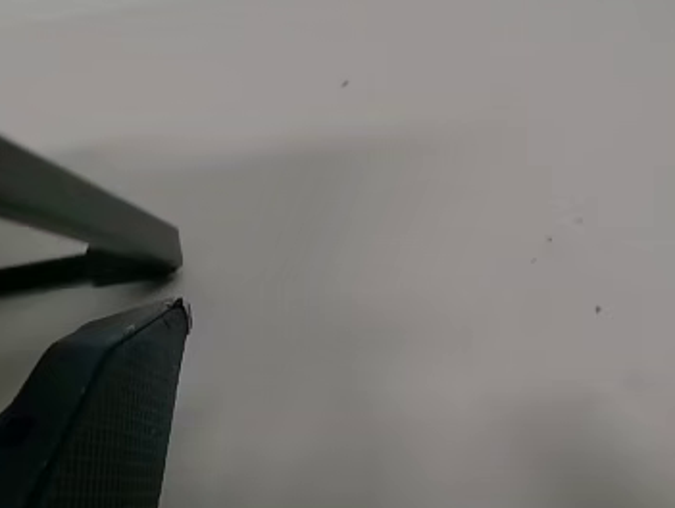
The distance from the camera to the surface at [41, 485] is 0.063 m.
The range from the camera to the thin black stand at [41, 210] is 0.128 m.
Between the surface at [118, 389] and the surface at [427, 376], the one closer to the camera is the surface at [118, 389].
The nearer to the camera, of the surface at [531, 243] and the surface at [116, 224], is the surface at [116, 224].
